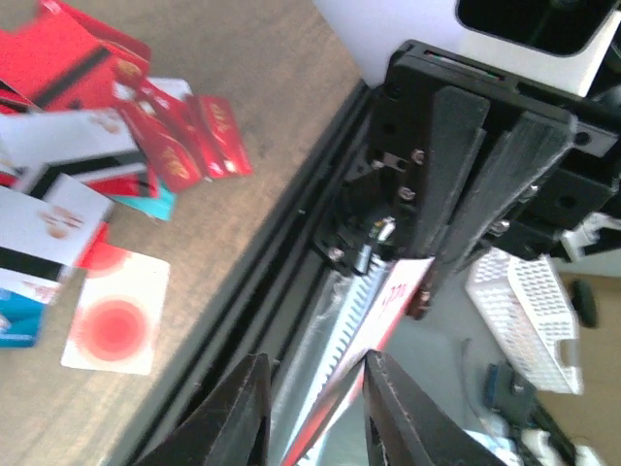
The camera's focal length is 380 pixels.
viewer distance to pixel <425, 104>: 15.3cm
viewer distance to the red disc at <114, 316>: 26.8cm
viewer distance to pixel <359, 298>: 45.6cm
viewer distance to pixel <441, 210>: 12.3cm
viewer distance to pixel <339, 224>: 45.0cm
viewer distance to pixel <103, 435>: 24.3cm
